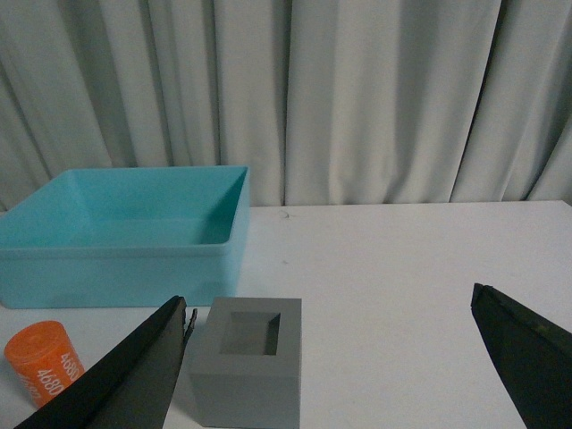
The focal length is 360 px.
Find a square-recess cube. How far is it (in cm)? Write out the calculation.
Location: (245, 364)
Edge pixels: (191, 362), (299, 364)
Apparent span = sqrt((299 - 191)**2 + (364 - 362)**2) = 108 px
Physical span ~ 8.9 cm
Distance = focal length * physical span / apparent span = 360 * 8.9 / 108 = 29.7 cm
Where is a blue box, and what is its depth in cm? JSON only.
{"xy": [105, 237], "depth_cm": 60.7}
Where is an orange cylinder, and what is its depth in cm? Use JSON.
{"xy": [40, 353], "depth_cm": 30.6}
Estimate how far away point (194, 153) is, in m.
0.627
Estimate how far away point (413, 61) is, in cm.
55.4
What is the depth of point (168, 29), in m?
0.517
